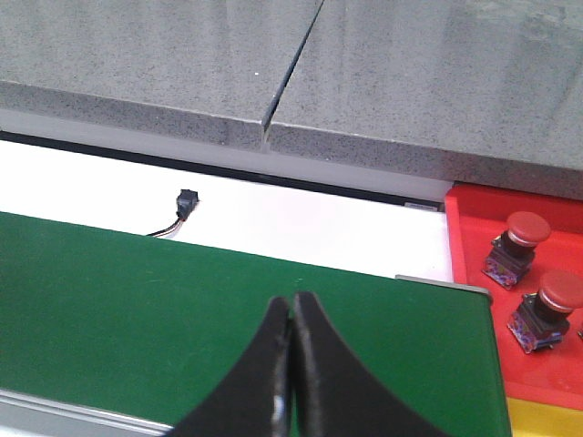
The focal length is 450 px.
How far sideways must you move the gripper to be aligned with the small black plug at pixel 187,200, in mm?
Roughly 122 mm to the left.
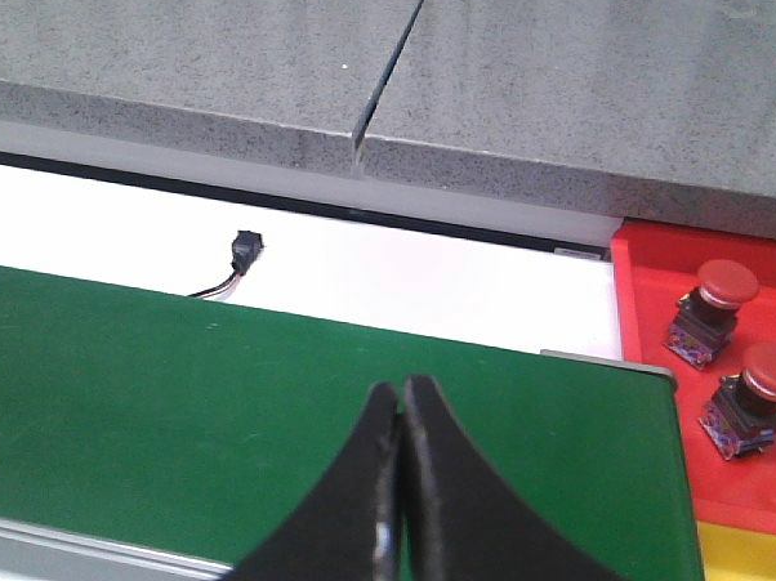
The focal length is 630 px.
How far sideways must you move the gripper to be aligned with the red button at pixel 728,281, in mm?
Roughly 210 mm to the right.
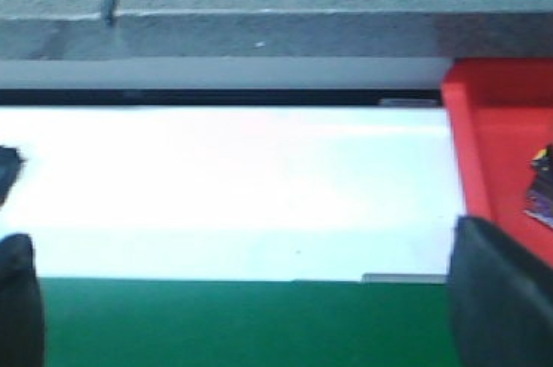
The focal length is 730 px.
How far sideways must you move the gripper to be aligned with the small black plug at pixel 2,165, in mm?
Roughly 160 mm to the left.
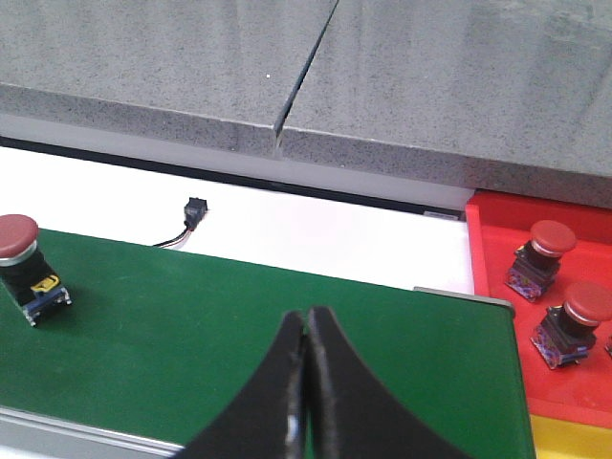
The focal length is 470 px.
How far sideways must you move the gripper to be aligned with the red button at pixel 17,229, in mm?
Roughly 185 mm to the left.
